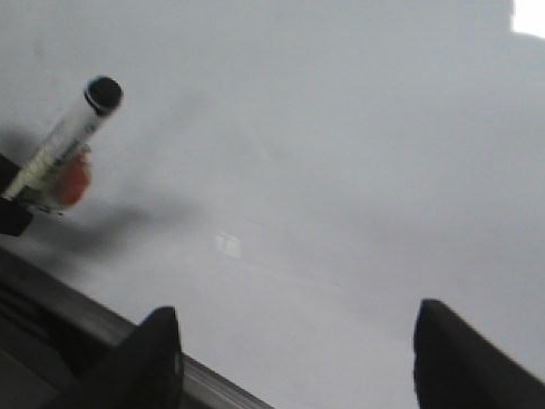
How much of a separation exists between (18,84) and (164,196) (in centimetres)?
16.3

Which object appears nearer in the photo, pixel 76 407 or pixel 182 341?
pixel 76 407

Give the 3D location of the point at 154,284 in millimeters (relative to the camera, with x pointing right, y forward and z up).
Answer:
(-72, 342, -49)

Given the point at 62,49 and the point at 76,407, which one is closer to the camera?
the point at 76,407

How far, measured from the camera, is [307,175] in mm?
300

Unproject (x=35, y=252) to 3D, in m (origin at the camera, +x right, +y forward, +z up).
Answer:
(-0.164, 0.390, -0.033)

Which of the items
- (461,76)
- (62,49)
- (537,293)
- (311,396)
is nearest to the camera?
(537,293)

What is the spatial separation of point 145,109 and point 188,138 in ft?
0.135

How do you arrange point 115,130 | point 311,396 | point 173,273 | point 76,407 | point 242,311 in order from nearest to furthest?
point 76,407
point 311,396
point 242,311
point 173,273
point 115,130

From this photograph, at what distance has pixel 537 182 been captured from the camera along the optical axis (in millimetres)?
245

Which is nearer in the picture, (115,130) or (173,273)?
(173,273)

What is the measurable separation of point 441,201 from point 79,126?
0.175 meters

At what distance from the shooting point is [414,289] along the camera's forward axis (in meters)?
0.269

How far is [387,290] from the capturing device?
0.275 metres

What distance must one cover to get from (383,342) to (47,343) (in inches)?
18.86

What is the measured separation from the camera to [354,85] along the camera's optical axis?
0.952 ft

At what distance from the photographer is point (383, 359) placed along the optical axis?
0.274 meters

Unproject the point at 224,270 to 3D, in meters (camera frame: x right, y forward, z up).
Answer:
(-0.028, 0.320, -0.038)

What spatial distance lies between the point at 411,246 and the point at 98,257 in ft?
0.675

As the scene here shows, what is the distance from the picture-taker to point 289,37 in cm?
31.1

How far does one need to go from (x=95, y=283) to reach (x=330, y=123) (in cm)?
18.7

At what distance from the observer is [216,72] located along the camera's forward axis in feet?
1.094

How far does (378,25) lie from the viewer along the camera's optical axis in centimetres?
28.6
